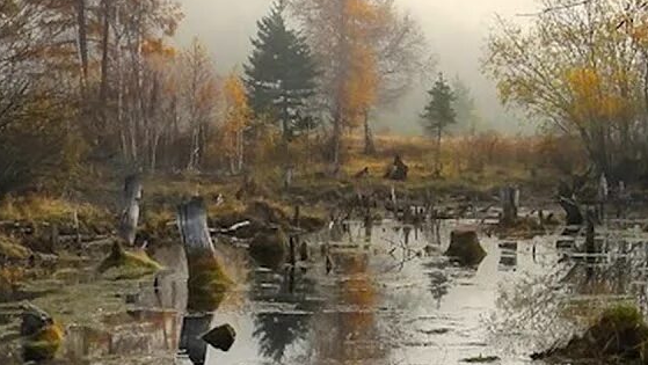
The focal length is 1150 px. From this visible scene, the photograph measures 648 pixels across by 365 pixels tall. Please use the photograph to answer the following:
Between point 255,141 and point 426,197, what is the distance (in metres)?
9.23

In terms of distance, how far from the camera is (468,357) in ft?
38.3

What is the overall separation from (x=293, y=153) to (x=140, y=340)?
99.5 ft

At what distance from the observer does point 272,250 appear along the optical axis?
20.4 m

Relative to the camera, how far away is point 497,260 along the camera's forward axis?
20741 millimetres

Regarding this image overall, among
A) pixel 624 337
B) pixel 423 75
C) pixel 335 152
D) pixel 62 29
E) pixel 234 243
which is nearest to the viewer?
pixel 624 337

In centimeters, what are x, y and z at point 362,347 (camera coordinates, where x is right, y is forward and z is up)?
(38, 1214, -170)

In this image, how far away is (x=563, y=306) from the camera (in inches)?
592

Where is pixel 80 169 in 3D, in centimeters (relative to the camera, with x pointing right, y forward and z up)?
(-559, 2605, 28)

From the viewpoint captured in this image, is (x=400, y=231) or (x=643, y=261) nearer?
(x=643, y=261)

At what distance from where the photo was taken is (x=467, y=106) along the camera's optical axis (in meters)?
76.7

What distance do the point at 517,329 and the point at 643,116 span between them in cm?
2726

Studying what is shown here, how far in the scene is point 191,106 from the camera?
130 feet

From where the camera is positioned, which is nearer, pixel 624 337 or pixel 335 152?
pixel 624 337

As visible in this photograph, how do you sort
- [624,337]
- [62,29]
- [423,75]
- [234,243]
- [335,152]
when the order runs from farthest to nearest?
1. [423,75]
2. [335,152]
3. [62,29]
4. [234,243]
5. [624,337]

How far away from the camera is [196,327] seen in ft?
43.3

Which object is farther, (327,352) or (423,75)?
(423,75)

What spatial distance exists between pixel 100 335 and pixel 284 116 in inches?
1408

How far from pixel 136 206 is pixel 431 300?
26.6 feet

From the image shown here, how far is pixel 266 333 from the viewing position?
1279cm

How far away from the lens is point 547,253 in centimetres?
2184

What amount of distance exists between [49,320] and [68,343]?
19.1 inches

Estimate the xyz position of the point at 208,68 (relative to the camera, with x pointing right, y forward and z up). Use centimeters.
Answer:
(-488, 4800, 478)
